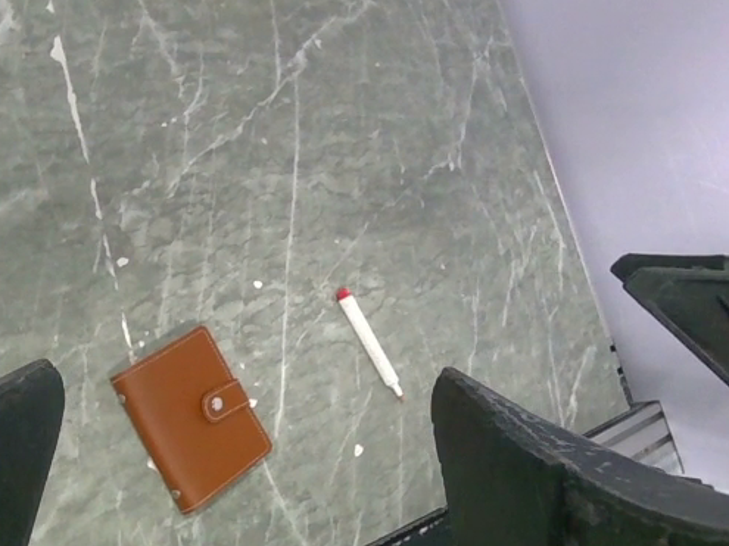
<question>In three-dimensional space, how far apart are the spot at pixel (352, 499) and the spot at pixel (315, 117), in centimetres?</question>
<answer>34.3 centimetres</answer>
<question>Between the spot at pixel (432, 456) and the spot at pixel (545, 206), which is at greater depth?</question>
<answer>the spot at pixel (545, 206)</answer>
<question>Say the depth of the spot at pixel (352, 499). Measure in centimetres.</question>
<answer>50.8 centimetres</answer>
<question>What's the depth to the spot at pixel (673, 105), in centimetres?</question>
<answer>79.9 centimetres</answer>
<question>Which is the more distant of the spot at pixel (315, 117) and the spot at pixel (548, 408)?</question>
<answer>the spot at pixel (548, 408)</answer>
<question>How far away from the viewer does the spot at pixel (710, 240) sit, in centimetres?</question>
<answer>79.1 centimetres</answer>
